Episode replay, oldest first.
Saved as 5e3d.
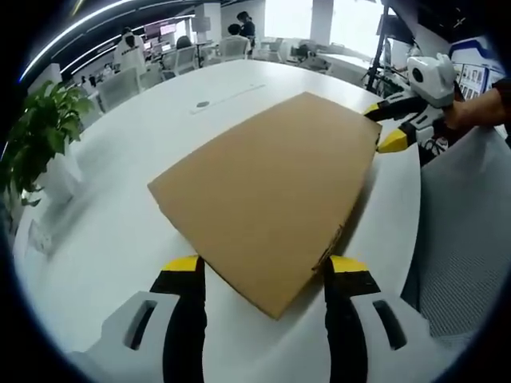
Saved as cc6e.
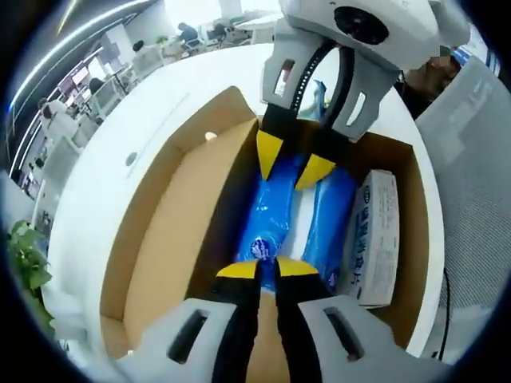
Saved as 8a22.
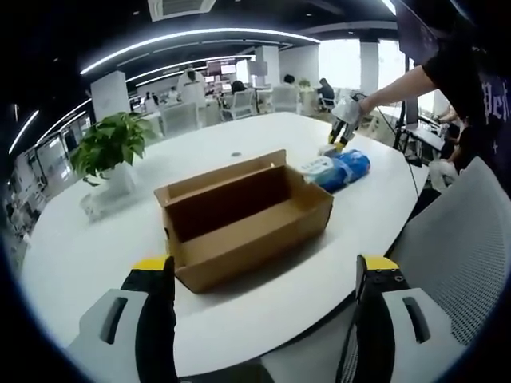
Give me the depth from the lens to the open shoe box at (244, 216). About 38.8 centimetres.
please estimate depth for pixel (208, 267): Estimated at 21.1 centimetres.
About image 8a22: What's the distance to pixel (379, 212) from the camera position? The depth is 35.6 centimetres.
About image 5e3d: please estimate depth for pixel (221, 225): 11.3 centimetres.
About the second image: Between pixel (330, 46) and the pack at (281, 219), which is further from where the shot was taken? It's the pack at (281, 219).
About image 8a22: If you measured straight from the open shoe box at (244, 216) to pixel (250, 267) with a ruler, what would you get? The distance is about 14.5 centimetres.
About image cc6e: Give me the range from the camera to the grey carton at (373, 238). It's roughly 10.5 centimetres from the lens.
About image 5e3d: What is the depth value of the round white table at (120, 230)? Looks like 19.3 centimetres.
